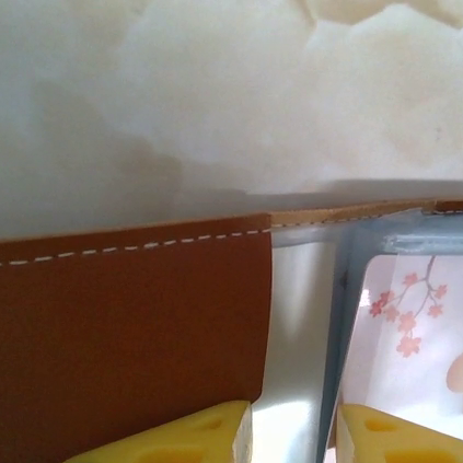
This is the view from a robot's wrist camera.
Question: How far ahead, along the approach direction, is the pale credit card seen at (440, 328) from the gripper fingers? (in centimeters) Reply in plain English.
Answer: The along-axis distance from the fingertips to the pale credit card seen at (440, 328) works out to 1.3 cm.

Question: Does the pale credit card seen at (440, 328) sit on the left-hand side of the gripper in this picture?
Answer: nope

